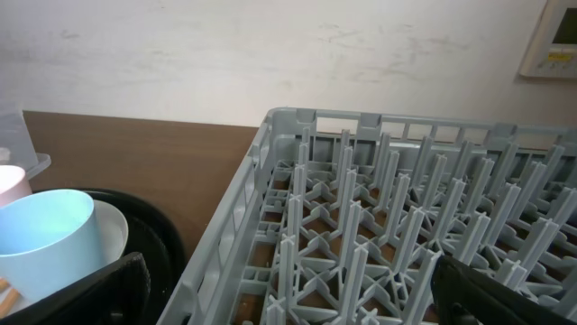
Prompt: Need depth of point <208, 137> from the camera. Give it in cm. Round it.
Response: 58 centimetres

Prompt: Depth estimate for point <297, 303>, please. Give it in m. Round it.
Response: 0.26 metres

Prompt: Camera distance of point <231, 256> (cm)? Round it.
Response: 24 centimetres

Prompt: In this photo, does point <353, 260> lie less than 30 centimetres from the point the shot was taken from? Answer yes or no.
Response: Yes

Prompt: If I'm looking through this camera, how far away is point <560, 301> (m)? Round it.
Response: 0.25 metres

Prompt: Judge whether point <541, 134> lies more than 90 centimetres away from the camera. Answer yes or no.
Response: No

